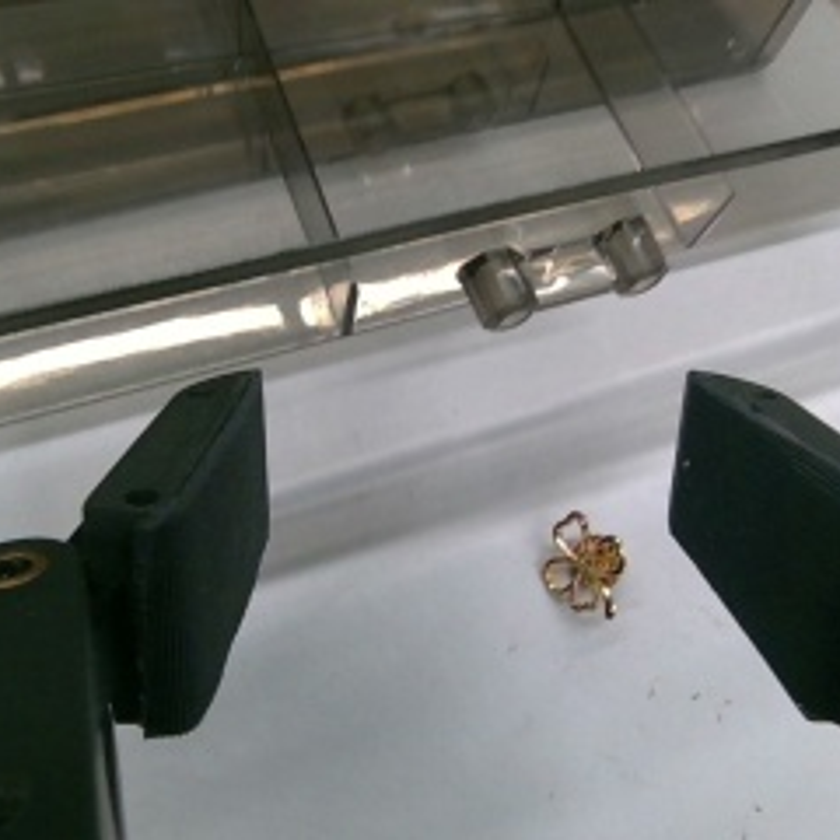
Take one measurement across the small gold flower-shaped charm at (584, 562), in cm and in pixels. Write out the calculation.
Physical size: about 1.3 cm
Edges: (555, 556), (620, 571)
Size in pixels = sqrt((620 - 555)^2 + (571 - 556)^2) = 67 px
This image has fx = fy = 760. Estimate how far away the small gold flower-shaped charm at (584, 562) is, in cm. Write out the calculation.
Distance = focal length * physical size / size in pixels = 760 * 1.3 / 67 = 14.7 cm
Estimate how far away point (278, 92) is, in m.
0.153
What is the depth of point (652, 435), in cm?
17.2
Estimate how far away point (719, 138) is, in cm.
20.7
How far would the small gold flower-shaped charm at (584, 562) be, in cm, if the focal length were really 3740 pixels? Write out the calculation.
Distance = focal length * physical size / size in pixels = 3740 * 1.3 / 67 = 72.6 cm
